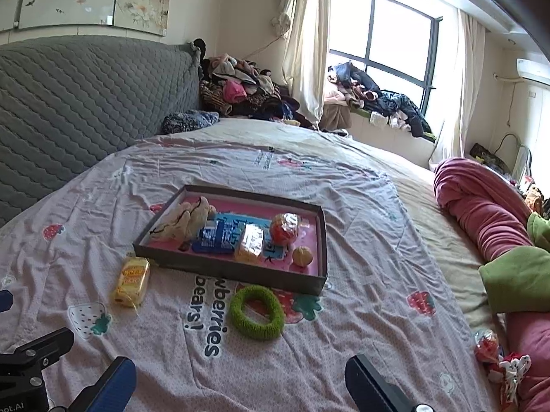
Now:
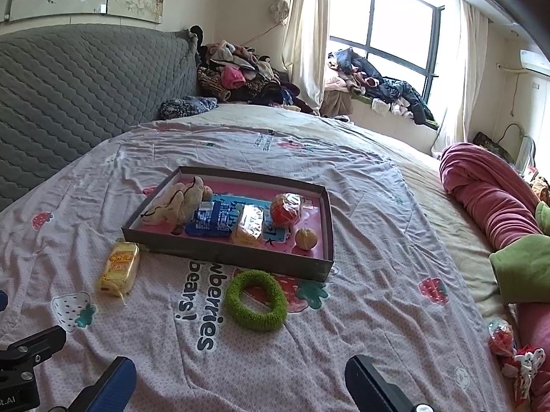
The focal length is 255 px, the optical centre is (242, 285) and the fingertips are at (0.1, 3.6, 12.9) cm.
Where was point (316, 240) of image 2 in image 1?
[312, 258]
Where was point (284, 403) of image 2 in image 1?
[281, 402]
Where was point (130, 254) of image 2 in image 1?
[141, 268]
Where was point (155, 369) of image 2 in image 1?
[167, 372]
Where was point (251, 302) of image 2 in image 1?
[252, 314]
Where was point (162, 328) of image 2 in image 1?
[172, 337]
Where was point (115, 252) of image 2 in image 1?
[128, 266]
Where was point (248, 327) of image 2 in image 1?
[250, 336]
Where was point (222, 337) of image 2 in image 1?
[226, 344]
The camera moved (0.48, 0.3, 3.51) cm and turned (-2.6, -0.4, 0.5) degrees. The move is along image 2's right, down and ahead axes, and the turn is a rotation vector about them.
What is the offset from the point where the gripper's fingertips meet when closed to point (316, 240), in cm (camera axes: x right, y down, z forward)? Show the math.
Match in image 1: (312, 258)
Lens distortion: small
Corrected for the turn = (312, 258) rotated by (2.6, 0.4, -0.5) degrees = (314, 246)
Disparity in y = 246 - 240 = 6 px, too small to triangulate
Depth by eye: about 35.0 cm
Right of the camera: about 10.7 cm
Down from the camera: about -6.4 cm
From the fingertips = (right, down, depth) - fingertips = (10.7, -6.4, 35.0) - (0.1, 3.6, 12.9) = (10.6, -10.0, 22.1) cm
Between the fingers? no
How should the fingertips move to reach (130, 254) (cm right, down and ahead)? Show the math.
Match in image 1: (141, 268)
Lens distortion: too large to triangulate
Depth by eye: about 31.1 cm
Right of the camera: about -14.8 cm
Down from the camera: about -4.1 cm
From the fingertips = (right, down, depth) - fingertips = (-14.8, -4.1, 31.1) - (0.1, 3.6, 12.9) = (-14.9, -7.7, 18.2) cm
Between the fingers? no
